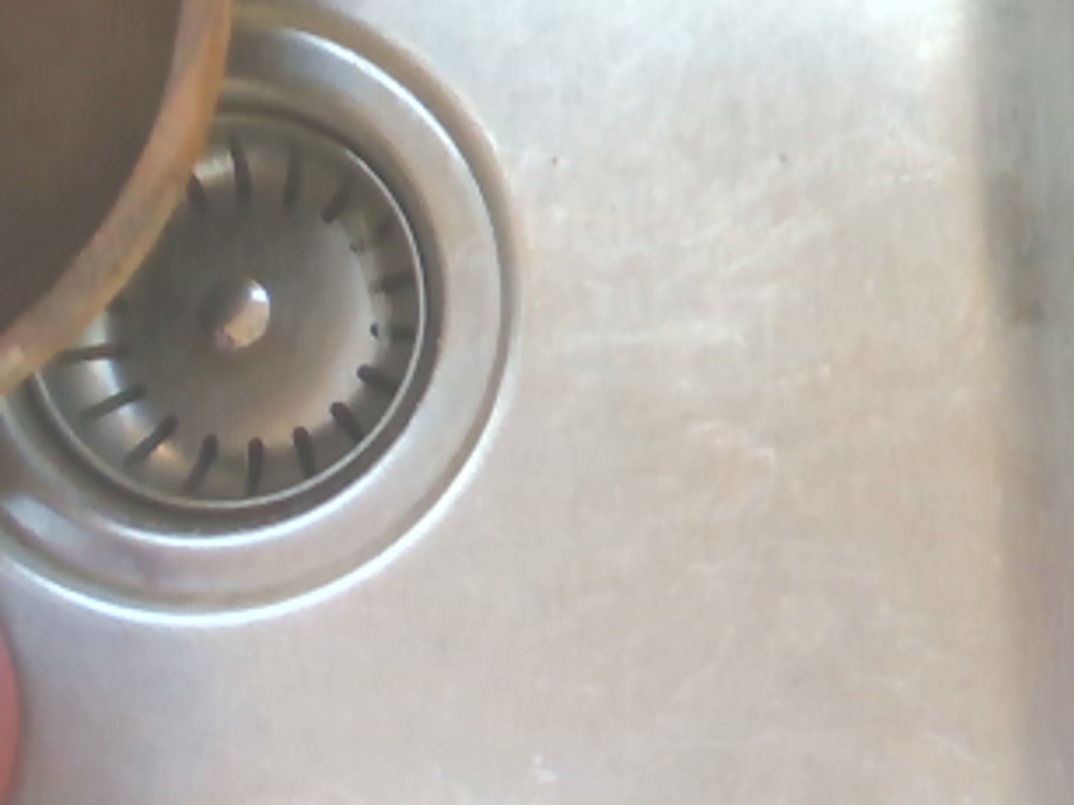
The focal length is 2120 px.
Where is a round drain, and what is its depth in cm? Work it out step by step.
Location: (246, 376)
Endpoints: (151, 499), (378, 176)
Size in pixels = √((378 − 151)² + (499 − 176)²) = 395 px
Physical size ≈ 7.2 cm
Distance = focal length × physical size / size in pixels = 2120 × 7.2 / 395 = 38.6 cm
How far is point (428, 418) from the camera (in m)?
0.386
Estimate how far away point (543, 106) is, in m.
0.392
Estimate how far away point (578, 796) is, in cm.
38.1
